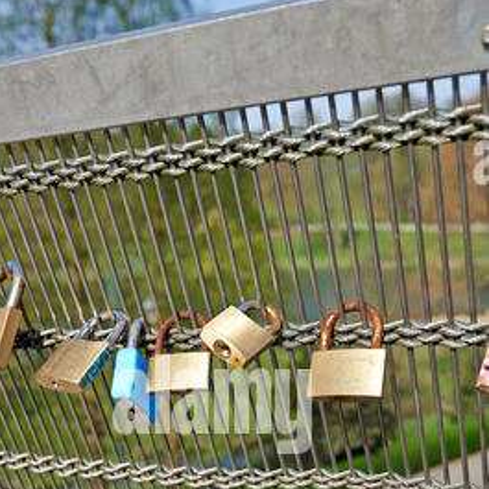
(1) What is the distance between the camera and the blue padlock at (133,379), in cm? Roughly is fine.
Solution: About 73cm.
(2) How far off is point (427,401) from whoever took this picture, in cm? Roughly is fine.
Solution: 73cm from the camera.
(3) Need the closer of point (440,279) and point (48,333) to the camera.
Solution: Point (440,279) is closest.
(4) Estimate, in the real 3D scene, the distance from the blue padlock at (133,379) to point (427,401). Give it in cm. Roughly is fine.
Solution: About 16cm.
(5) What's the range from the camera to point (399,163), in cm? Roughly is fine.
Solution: Looks like 67cm.
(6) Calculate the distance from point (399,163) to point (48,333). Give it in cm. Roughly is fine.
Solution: I get 24cm.
